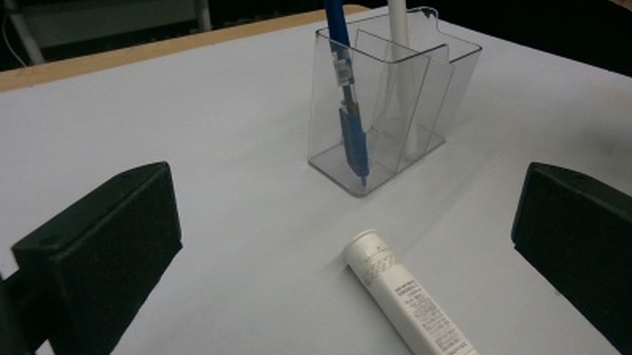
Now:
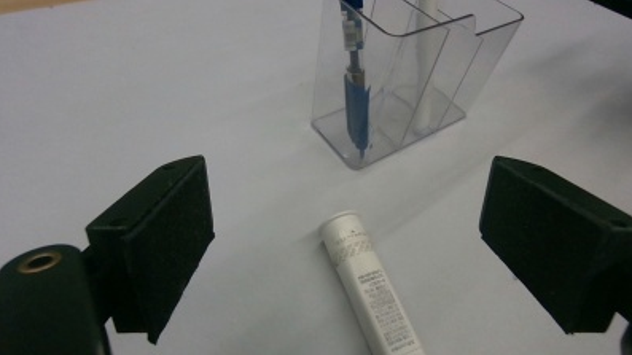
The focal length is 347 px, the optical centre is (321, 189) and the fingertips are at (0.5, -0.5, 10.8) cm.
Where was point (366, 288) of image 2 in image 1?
[406, 299]
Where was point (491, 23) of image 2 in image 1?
[458, 52]
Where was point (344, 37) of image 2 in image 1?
[336, 74]
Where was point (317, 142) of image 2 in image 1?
[317, 177]
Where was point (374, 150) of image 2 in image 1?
[373, 178]
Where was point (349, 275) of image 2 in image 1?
[385, 290]
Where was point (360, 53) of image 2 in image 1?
[352, 87]
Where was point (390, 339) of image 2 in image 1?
[443, 345]
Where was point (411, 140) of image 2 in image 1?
[404, 166]
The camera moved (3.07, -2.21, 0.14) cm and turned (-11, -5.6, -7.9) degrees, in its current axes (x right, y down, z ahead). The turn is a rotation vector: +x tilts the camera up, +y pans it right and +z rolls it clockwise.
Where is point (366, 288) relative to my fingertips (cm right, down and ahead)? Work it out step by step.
In image 1: (406, 299)
Lens distortion: small
Without the rotation = (406, 299) rotated by (11, 5.6, 7.9) degrees = (427, 244)
Shift in x = 427 − 366 = 61 px
Pixels from centre = 427 − 321 = 106 px
Depth = (focal length × move right − pixels from centre × move ahead) / shift = (347 × 3.07 − 106 × 0.14) / 61 = (1065.29 − 14.84) / 61 = 1050.45 / 61 = 17.2 cm
Right of the camera = (x − centre x) × depth / focal length = (366 − 321) × 17.2 / 347 = 2.2 cm
Down from the camera = (y − centre y) × depth / focal length = (288 − 189) × 17.2 / 347 = 4.9 cm
From the fingertips = (right, down, depth) − fingertips = (2.2, 4.9, 17.2) − (0.5, -0.5, 10.8) = (1.7, 5.4, 6.4) cm
Between the fingers? no
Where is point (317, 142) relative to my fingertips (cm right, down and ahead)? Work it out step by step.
In image 1: (317, 177)
Lens distortion: small
Without the rotation = (317, 177) rotated by (11, 5.6, 7.9) degrees = (358, 111)
Shift in x = 358 − 317 = 41 px
Pixels from centre = 358 − 321 = 37 px
Depth = (focal length × move right − pixels from centre × move ahead) / shift = (347 × 3.07 − 37 × 0.14) / 41 = (1065.29 − 5.18) / 41 = 1060.11 / 41 = 25.9 cm
Right of the camera = (x − centre x) × depth / focal length = (317 − 321) × 25.9 / 347 = -0.3 cm
Down from the camera = (y − centre y) × depth / focal length = (142 − 189) × 25.9 / 347 = -3.5 cm
From the fingertips = (right, down, depth) − fingertips = (-0.3, -3.5, 25.9) − (0.5, -0.5, 10.8) = (-0.8, -3.0, 15.1) cm
Between the fingers? no
